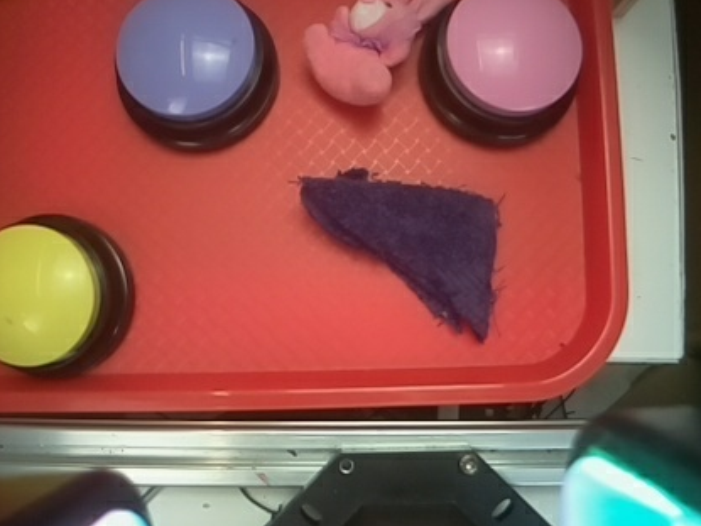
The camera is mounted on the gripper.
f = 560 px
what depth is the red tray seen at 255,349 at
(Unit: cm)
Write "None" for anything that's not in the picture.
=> 29.9
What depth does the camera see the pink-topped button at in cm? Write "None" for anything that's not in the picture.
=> 28.9
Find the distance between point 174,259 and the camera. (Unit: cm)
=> 30.5
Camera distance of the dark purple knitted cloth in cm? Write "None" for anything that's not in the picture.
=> 29.2
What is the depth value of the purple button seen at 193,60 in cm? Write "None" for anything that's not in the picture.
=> 28.1
